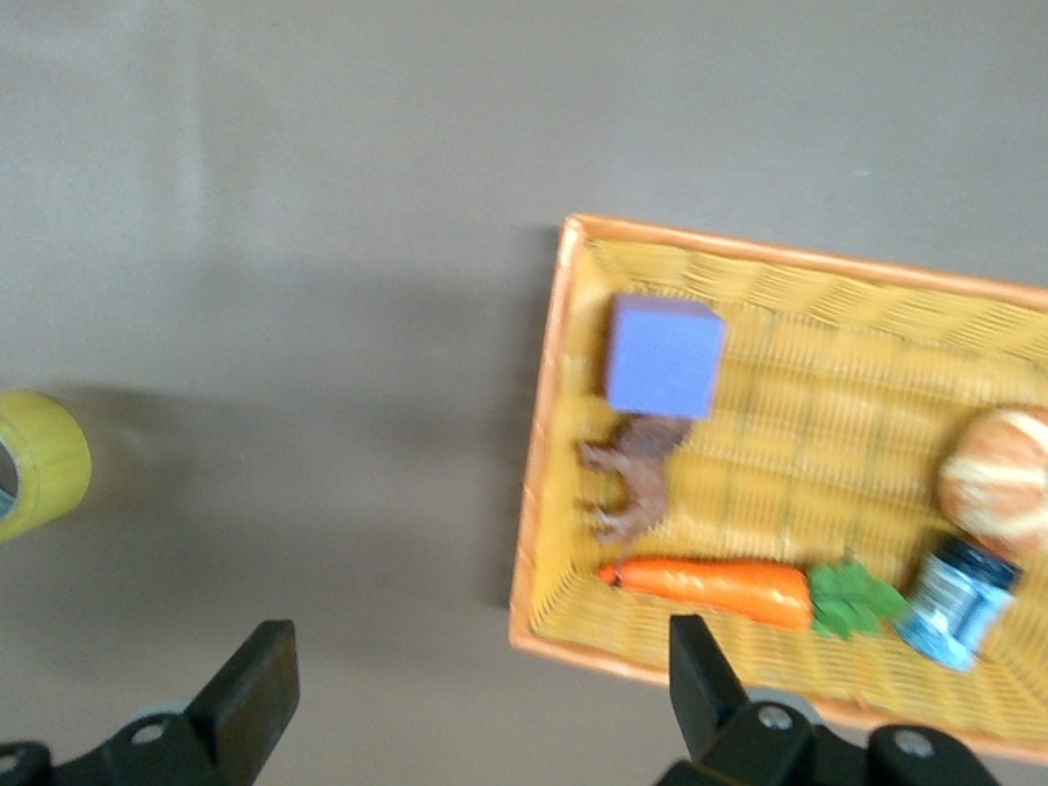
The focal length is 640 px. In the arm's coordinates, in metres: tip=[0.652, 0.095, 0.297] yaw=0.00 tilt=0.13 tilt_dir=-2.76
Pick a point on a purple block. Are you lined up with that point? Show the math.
Purple block: at (667, 339)
Spot straight below the gripper: (552, 431)
Error right in the image ≈ 0.068 m
Error up in the image ≈ 0.056 m
Image right, in the arm's axes = (cos(yaw), sin(yaw)) = (cos(0.00), sin(0.00)) = (1.000, 0.000)
Image up, in the arm's axes = (-sin(yaw), cos(yaw)) = (0.000, 1.000)
Move = error right * image right + error up * image up = 0.068 * (1.000, 0.000) + 0.056 * (0.000, 1.000) = (0.068, 0.056) m
Goal = tip + move = (0.652, 0.095) + (0.068, 0.056) = (0.720, 0.151) m
Distance to move = sqrt(0.068^2 + 0.056^2) = 0.088 m
Lined up (within 0.02 m)? 0.088 >= 0.02, so no
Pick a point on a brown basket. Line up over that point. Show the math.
Brown basket: at (857, 369)
Spot straight below the gripper: (552, 431)
Error right in the image ≈ 0.201 m
Error up in the image ≈ 0.030 m
Image right, in the arm's axes = (cos(yaw), sin(yaw)) = (cos(0.00), sin(0.00)) = (1.000, 0.000)
Image up, in the arm's axes = (-sin(yaw), cos(yaw)) = (0.000, 1.000)
Move = error right * image right + error up * image up = 0.201 * (1.000, 0.000) + 0.030 * (0.000, 1.000) = (0.201, 0.030) m
Goal = tip + move = (0.652, 0.095) + (0.201, 0.030) = (0.853, 0.125) m
Distance to move = sqrt(0.201^2 + 0.030^2) = 0.203 m
Lined up before moving (within 0.02 m)? 0.203 >= 0.02, so no
